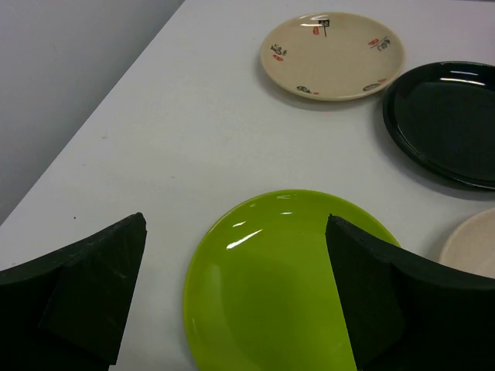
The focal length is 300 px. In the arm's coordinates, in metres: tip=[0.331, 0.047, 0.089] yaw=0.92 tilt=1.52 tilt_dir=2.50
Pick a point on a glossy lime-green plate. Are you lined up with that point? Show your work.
Glossy lime-green plate: pixel (264, 311)
Spot straight below the gripper: (247, 278)
Error right in the picture ≈ 0.011 m
Error up in the picture ≈ -0.021 m
Picture right, in the arm's axes = (cos(yaw), sin(yaw)) = (cos(0.92), sin(0.92)) = (0.606, 0.796)
Picture up, in the arm's axes = (-sin(yaw), cos(yaw)) = (-0.796, 0.606)
Move = error right · picture right + error up · picture up = 0.011 · (0.606, 0.796) + (-0.021) · (-0.796, 0.606) = (0.023, -0.004) m
Target = tip + move = (0.331, 0.047) + (0.023, -0.004) = (0.354, 0.043) m
Length of the move = √(0.023² + (-0.004)²) = 0.023 m
Lined up (within 0.02 m)? 0.023 ≥ 0.02, so no
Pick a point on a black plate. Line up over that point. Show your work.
Black plate: pixel (438, 107)
Spot straight below the gripper: (247, 278)
Error right in the picture ≈ 0.181 m
Error up in the picture ≈ 0.153 m
Picture right, in the arm's axes = (cos(yaw), sin(yaw)) = (cos(0.92), sin(0.92)) = (0.606, 0.796)
Picture up, in the arm's axes = (-sin(yaw), cos(yaw)) = (-0.796, 0.606)
Move = error right · picture right + error up · picture up = 0.181 · (0.606, 0.796) + 0.153 · (-0.796, 0.606) = (-0.012, 0.237) m
Target = tip + move = (0.331, 0.047) + (-0.012, 0.237) = (0.319, 0.284) m
Length of the move = √((-0.012)² + 0.237²) = 0.237 m
Lined up before moving (within 0.02 m)? 0.237 ≥ 0.02, so no
